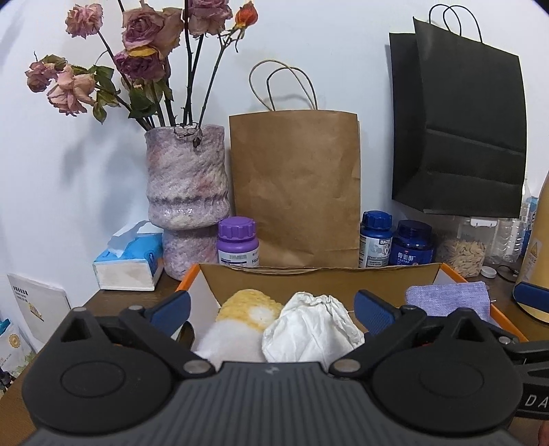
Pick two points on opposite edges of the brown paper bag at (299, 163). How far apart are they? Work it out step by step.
Real size ≈ 20.1 cm
Endpoints: (231, 164), (359, 163)
Size in the image = √((359 - 231)² + (164 - 163)²) = 128 px
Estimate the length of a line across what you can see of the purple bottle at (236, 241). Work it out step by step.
Real size ≈ 5.8 cm
Endpoints: (217, 241), (258, 242)
Size in the image = √((258 - 217)² + (242 - 241)²) = 41 px
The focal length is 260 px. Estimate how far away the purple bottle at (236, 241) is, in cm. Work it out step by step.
Depth = focal length × real size / size in the image = 260 × 5.8 / 41 = 36.8 cm
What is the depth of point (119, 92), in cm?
32.0
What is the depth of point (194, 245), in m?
0.37
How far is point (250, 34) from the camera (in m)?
0.36
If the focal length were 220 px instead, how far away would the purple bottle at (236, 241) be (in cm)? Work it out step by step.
Depth = focal length × real size / size in the image = 220 × 5.8 / 41 = 31.1 cm
